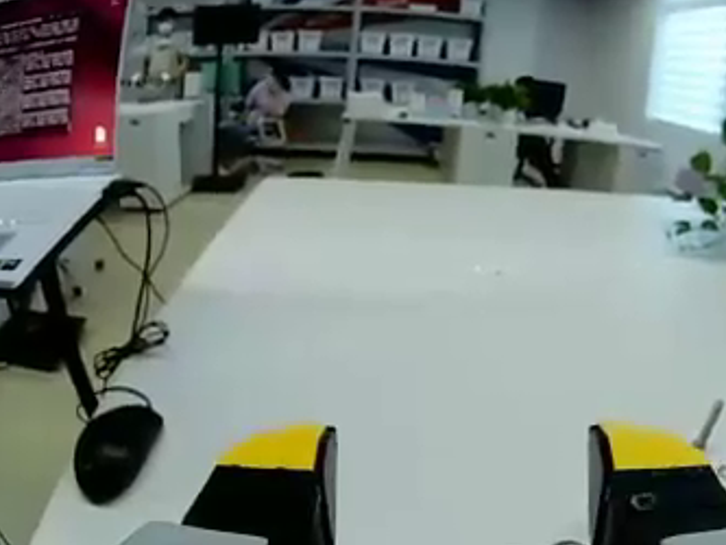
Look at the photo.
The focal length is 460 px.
front-most of the spot at pixel (644, 92), the spot at pixel (443, 120) ... the spot at pixel (443, 120)
distance camera to the spot at pixel (286, 118) ... 17 ft
range to the spot at pixel (561, 506) ... 1 ft
which farther the spot at pixel (75, 166) vs the spot at pixel (210, 68) ... the spot at pixel (210, 68)
range the spot at pixel (561, 506) to the spot at pixel (210, 68) ... 17 ft
the spot at pixel (210, 376) / the spot at pixel (75, 166) distance ... 1 ft
